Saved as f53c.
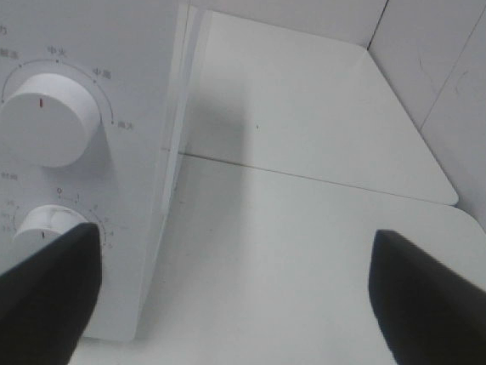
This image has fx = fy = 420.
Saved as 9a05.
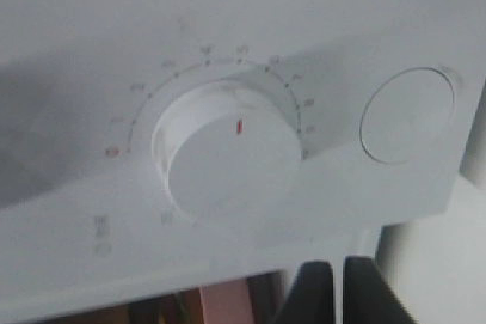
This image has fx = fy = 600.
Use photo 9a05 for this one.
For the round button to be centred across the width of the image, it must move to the left.
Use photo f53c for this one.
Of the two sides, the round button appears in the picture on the left.
